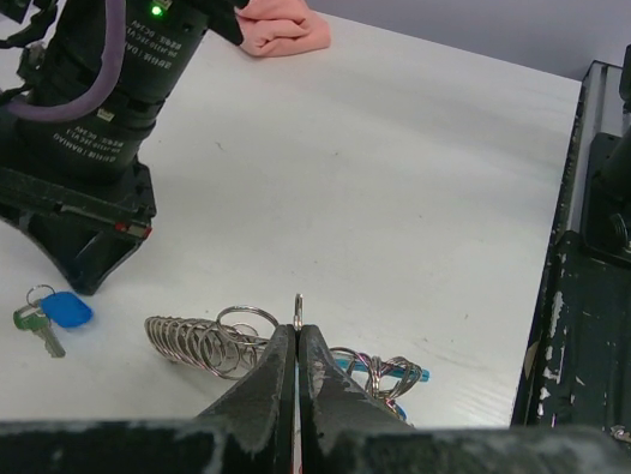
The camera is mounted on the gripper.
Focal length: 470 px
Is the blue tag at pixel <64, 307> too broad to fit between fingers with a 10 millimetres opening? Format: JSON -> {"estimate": true}
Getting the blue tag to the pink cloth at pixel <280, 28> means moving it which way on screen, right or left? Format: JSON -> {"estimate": "right"}
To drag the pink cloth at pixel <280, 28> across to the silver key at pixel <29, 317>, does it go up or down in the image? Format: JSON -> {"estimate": "down"}
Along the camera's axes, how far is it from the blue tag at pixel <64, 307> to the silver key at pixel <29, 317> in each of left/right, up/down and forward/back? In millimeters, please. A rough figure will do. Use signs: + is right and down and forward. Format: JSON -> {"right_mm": -28, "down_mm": 7, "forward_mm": 10}
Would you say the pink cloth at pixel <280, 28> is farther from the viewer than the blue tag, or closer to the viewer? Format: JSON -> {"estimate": "farther"}
